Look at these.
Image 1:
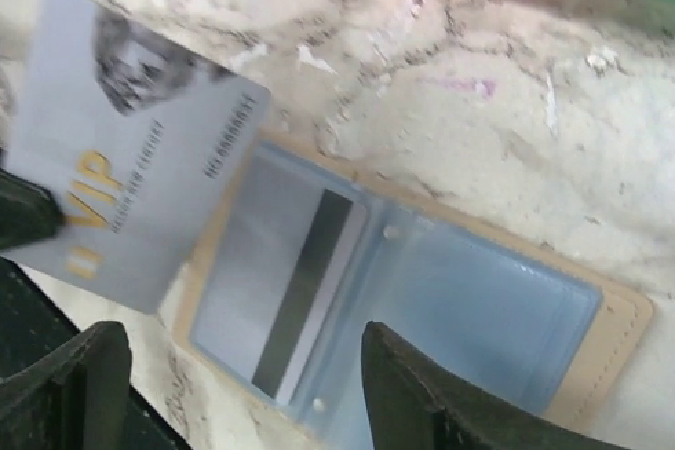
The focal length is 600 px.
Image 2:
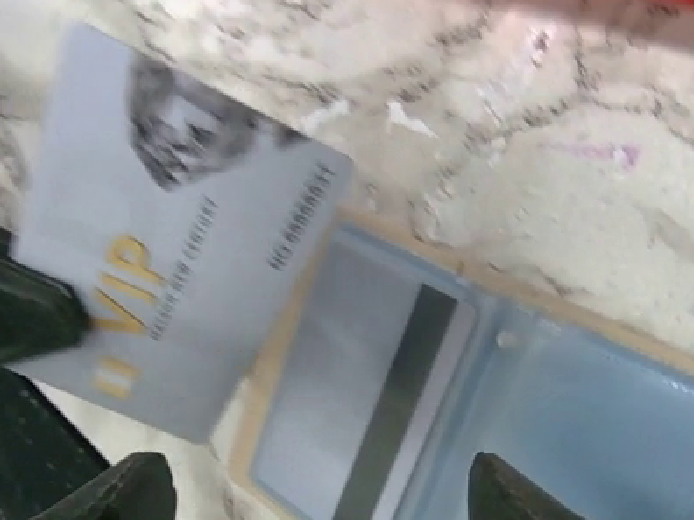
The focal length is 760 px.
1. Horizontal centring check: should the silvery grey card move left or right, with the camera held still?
Right
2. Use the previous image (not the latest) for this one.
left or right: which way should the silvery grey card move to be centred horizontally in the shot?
Right
